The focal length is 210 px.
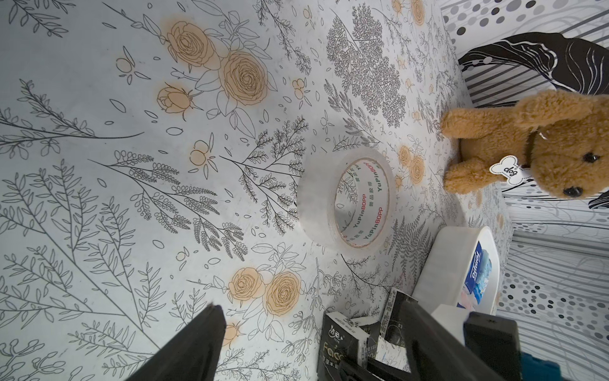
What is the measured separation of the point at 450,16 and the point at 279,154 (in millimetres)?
408

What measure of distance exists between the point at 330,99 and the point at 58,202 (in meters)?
0.22

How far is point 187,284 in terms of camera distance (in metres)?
0.16

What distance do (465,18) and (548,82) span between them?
187mm

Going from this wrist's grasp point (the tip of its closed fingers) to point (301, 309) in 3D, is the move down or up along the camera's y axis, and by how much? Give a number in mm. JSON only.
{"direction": "down", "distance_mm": 62}

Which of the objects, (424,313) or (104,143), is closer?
(424,313)

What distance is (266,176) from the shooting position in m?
0.19

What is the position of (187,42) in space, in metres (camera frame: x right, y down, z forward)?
(-0.084, -0.097, 0.149)

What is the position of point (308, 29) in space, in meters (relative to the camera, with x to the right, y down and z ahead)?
(0.000, -0.146, 0.206)

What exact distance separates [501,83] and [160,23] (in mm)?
550

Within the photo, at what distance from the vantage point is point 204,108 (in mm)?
158

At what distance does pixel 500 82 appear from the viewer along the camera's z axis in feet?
1.35

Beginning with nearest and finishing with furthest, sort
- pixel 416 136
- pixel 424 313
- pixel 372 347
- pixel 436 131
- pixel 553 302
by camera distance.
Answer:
pixel 424 313, pixel 372 347, pixel 416 136, pixel 436 131, pixel 553 302

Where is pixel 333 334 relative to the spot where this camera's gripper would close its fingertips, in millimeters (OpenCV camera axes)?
(26, 86, 125)

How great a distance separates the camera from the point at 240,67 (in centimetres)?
17.2

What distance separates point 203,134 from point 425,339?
0.17m

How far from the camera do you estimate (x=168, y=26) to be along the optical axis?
143 mm

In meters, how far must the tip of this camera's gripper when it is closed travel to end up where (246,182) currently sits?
0.11

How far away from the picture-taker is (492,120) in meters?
0.34

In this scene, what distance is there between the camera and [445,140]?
1.272 ft

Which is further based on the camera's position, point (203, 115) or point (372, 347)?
point (372, 347)

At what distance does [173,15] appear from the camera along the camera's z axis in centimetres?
14.4

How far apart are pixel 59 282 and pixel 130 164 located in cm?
7.1

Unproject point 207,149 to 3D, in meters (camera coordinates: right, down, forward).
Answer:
(-0.075, -0.030, 0.161)

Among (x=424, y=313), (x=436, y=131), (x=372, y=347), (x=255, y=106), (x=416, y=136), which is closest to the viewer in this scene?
(x=424, y=313)

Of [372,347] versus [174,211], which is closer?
[174,211]

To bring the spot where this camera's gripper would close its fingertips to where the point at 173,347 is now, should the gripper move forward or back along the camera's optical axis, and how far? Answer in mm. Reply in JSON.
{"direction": "back", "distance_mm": 27}
